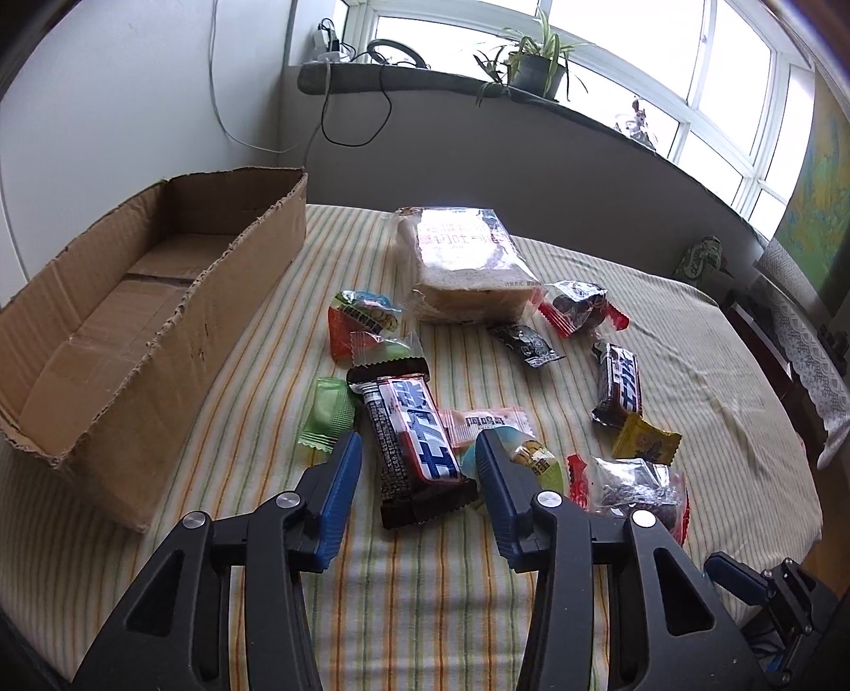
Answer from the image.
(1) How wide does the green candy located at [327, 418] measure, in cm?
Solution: 2.2 cm
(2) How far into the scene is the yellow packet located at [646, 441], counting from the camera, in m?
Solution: 0.147 m
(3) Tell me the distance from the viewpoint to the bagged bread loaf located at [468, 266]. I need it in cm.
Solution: 20.6 cm
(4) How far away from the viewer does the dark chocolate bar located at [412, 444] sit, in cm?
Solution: 12.5 cm
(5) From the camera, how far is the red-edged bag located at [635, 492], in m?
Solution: 0.116 m
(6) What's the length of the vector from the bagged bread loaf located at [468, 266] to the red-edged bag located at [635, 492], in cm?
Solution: 16.4 cm
